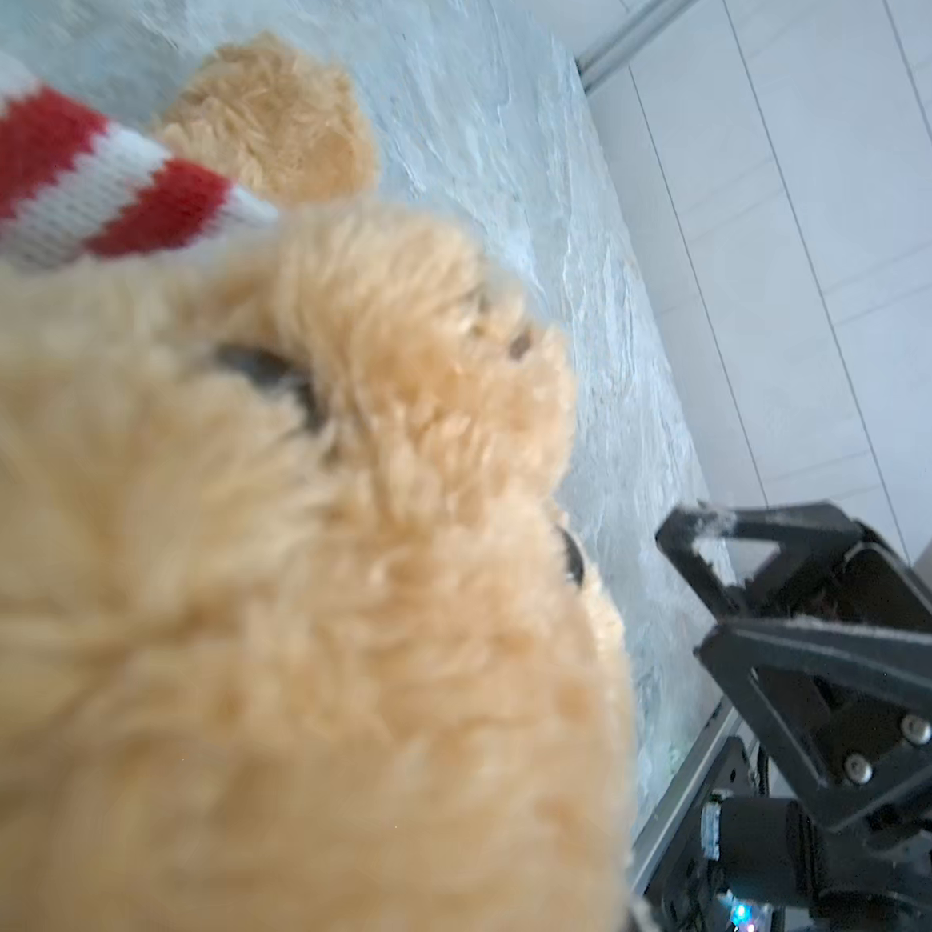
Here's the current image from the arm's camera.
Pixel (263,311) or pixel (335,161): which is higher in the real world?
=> Pixel (263,311)
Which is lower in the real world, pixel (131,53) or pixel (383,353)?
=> Pixel (131,53)
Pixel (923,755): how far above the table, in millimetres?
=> 185 millimetres
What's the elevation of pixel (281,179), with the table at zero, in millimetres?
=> 68 millimetres
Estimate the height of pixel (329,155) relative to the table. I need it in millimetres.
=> 73 millimetres
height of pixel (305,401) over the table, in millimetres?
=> 155 millimetres
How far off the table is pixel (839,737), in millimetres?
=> 164 millimetres
